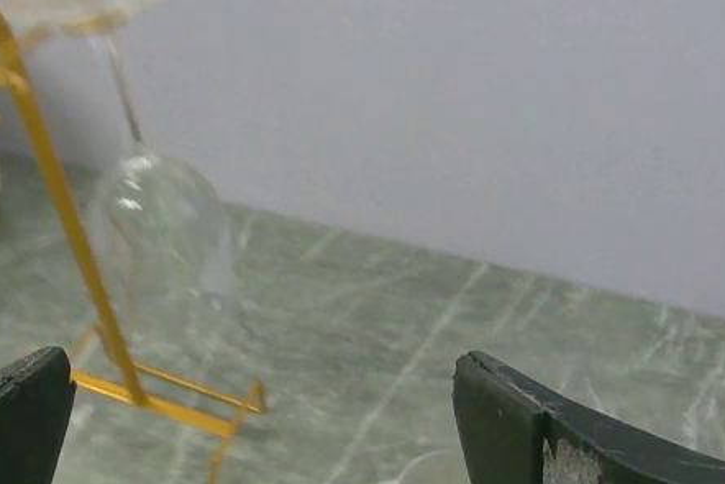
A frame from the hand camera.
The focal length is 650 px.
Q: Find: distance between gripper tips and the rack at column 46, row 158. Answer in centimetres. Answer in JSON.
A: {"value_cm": 22}
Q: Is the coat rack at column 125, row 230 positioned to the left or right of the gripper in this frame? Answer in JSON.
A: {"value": null}
